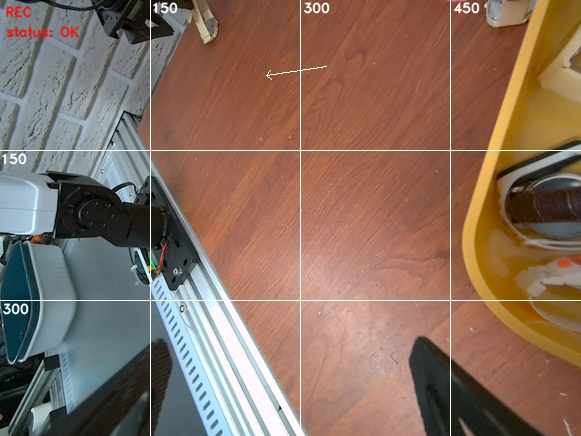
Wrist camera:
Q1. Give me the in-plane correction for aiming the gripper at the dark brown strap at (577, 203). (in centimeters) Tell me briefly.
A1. 14 centimetres right and 4 centimetres up in the tool frame.

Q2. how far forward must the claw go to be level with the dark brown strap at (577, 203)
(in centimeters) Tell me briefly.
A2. Something like 5 centimetres.

